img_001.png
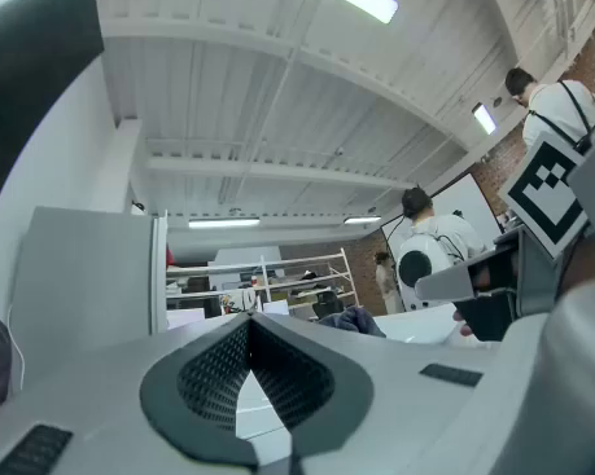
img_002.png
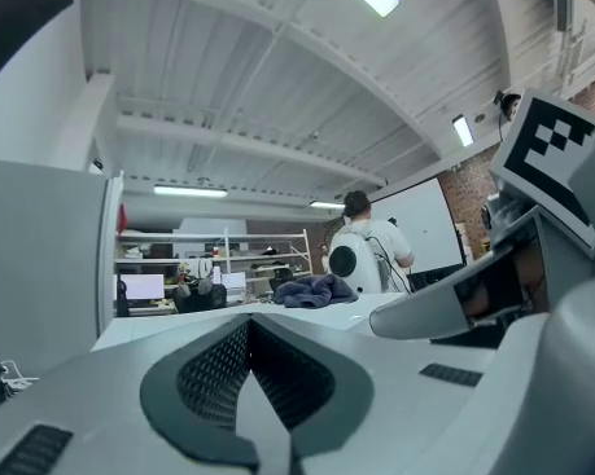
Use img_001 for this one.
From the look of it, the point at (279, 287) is 12.1 ft from the camera.
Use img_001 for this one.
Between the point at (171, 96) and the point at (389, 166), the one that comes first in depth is the point at (171, 96).
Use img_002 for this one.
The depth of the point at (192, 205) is 11.1 ft.
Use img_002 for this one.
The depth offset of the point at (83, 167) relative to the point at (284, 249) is -12.9 ft.
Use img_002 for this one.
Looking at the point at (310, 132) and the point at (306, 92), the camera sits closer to the point at (306, 92).
